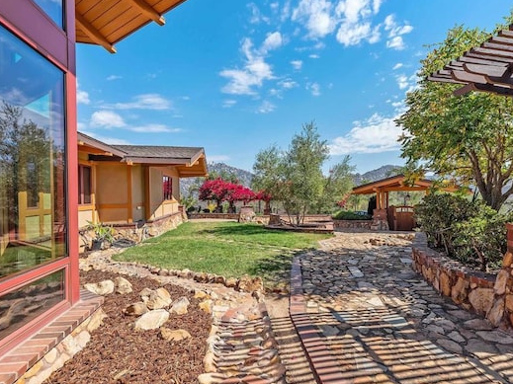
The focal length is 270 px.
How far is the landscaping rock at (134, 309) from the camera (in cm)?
333.4
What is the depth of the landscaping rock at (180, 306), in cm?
365.4
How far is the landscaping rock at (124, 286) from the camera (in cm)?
411.9
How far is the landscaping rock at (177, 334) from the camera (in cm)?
297.5
